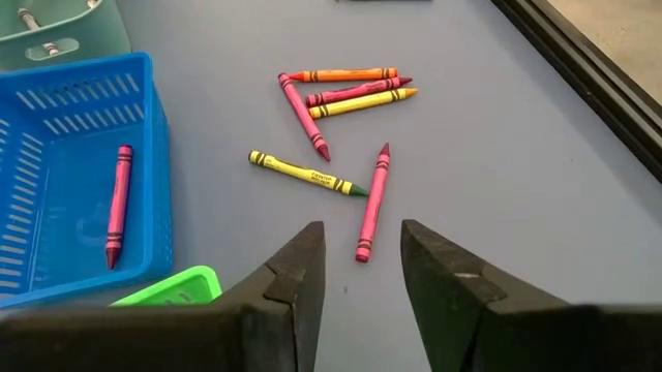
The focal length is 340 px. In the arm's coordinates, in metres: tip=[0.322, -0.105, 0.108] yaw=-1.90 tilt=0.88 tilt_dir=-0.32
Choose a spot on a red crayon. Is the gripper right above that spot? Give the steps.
Red crayon: pixel (122, 172)
Spot straight below the gripper: (348, 305)
Offset right in the image ≈ -0.158 m
Offset up in the image ≈ 0.086 m
Image right, in the arm's axes = (cos(yaw), sin(yaw)) = (cos(-1.90), sin(-1.90)) = (-0.323, -0.946)
Image up, in the arm's axes = (-sin(yaw), cos(yaw)) = (0.946, -0.323)
Move = offset right × image right + offset up × image up = -0.158 × (-0.323, -0.946) + 0.086 × (0.946, -0.323) = (0.132, 0.122) m
Goal = tip + move = (0.322, -0.105) + (0.132, 0.122) = (0.454, 0.017) m
Length of the move = √(0.132² + 0.122²) = 0.180 m
Lined up (within 0.02 m)? 0.180 ≥ 0.02, so no
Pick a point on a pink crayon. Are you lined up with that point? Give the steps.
Pink crayon: pixel (364, 248)
Spot straight below the gripper: (348, 305)
Offset right in the image ≈ 0.011 m
Offset up in the image ≈ 0.033 m
Image right, in the arm's axes = (cos(yaw), sin(yaw)) = (cos(-1.90), sin(-1.90)) = (-0.323, -0.946)
Image up, in the arm's axes = (-sin(yaw), cos(yaw)) = (0.946, -0.323)
Move = offset right × image right + offset up × image up = 0.011 × (-0.323, -0.946) + 0.033 × (0.946, -0.323) = (0.028, -0.021) m
Goal = tip + move = (0.322, -0.105) + (0.028, -0.021) = (0.350, -0.126) m
Length of the move = √(0.028² + (-0.021)²) = 0.035 m
Lined up (within 0.02 m)? 0.035 ≥ 0.02, so no
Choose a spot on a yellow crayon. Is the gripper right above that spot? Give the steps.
Yellow crayon: pixel (263, 159)
Spot straight below the gripper: (348, 305)
Offset right in the image ≈ -0.060 m
Offset up in the image ≈ 0.099 m
Image right, in the arm's axes = (cos(yaw), sin(yaw)) = (cos(-1.90), sin(-1.90)) = (-0.323, -0.946)
Image up, in the arm's axes = (-sin(yaw), cos(yaw)) = (0.946, -0.323)
Move = offset right × image right + offset up × image up = -0.060 × (-0.323, -0.946) + 0.099 × (0.946, -0.323) = (0.113, 0.025) m
Goal = tip + move = (0.322, -0.105) + (0.113, 0.025) = (0.435, -0.080) m
Length of the move = √(0.113² + 0.025²) = 0.116 m
Lined up (within 0.02 m)? 0.116 ≥ 0.02, so no
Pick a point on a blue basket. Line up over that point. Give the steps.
Blue basket: pixel (81, 107)
Spot straight below the gripper: (348, 305)
Offset right in the image ≈ -0.192 m
Offset up in the image ≈ 0.128 m
Image right, in the arm's axes = (cos(yaw), sin(yaw)) = (cos(-1.90), sin(-1.90)) = (-0.323, -0.946)
Image up, in the arm's axes = (-sin(yaw), cos(yaw)) = (0.946, -0.323)
Move = offset right × image right + offset up × image up = -0.192 × (-0.323, -0.946) + 0.128 × (0.946, -0.323) = (0.183, 0.140) m
Goal = tip + move = (0.322, -0.105) + (0.183, 0.140) = (0.505, 0.035) m
Length of the move = √(0.183² + 0.140²) = 0.230 m
Lined up before the move (within 0.02 m)? 0.230 ≥ 0.02, so no
